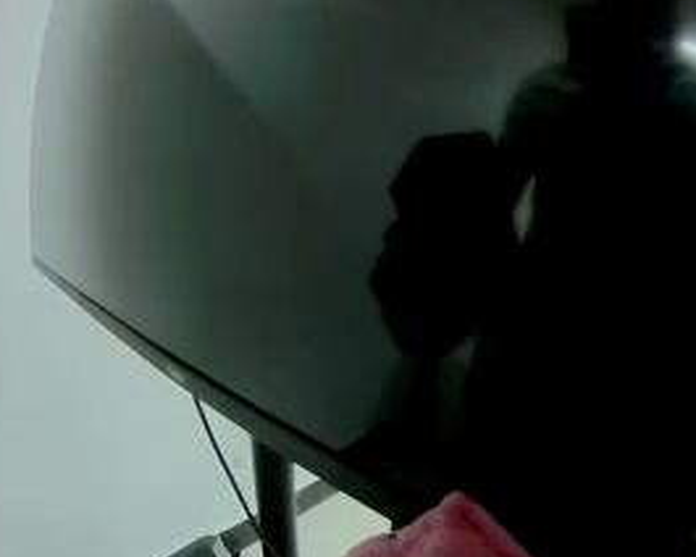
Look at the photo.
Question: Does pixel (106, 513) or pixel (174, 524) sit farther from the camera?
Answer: Pixel (174, 524) is further.

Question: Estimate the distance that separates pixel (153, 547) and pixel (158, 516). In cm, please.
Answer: Best guess: 10.1 cm.

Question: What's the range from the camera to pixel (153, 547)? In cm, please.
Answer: It's roughly 97.3 cm from the lens.

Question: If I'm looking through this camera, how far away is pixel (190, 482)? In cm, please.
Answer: 107.2 cm, roughly.

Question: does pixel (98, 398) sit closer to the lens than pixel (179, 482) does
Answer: yep

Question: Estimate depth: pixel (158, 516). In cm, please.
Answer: Close to 99.4 cm.

